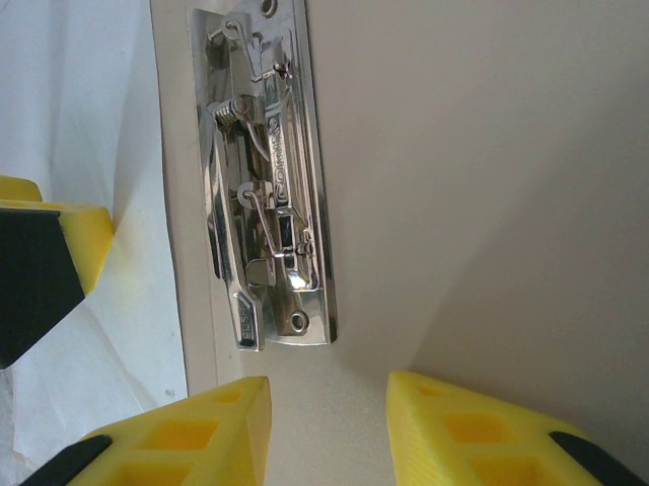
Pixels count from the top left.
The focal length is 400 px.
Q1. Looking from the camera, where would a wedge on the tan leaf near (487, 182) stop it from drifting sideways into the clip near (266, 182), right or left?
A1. left

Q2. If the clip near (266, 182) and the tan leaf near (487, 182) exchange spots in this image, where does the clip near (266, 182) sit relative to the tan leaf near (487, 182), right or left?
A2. right

